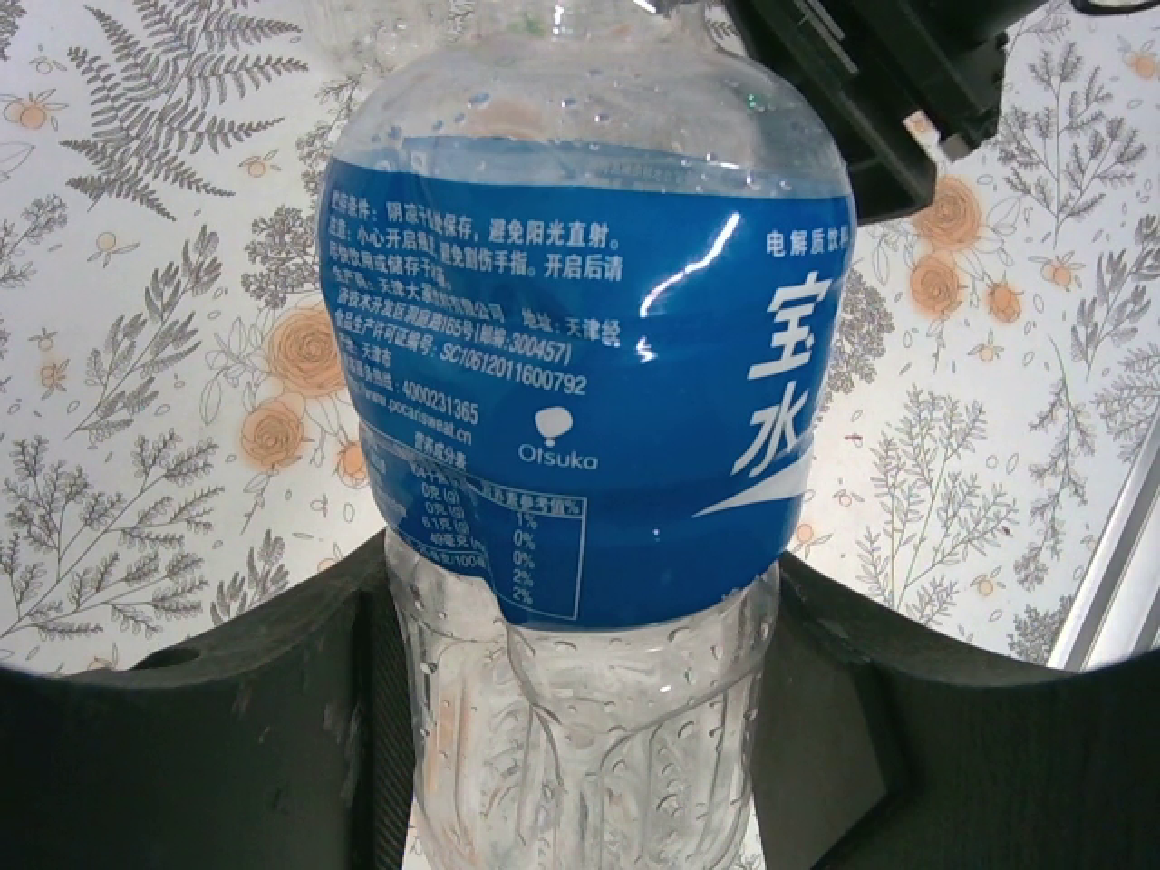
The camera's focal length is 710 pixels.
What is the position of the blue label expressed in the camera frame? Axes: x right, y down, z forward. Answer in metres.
(0.001, -0.006, 0.064)
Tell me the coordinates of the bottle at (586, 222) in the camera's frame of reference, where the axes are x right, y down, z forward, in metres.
(0.001, -0.018, 0.060)
